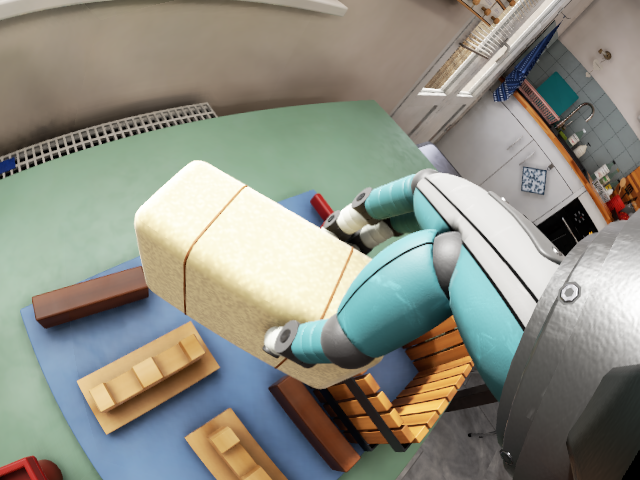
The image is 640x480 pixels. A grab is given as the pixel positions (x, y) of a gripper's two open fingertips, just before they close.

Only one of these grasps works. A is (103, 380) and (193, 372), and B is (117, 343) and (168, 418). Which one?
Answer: B

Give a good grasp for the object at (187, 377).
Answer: [[129, 342], [170, 412]]

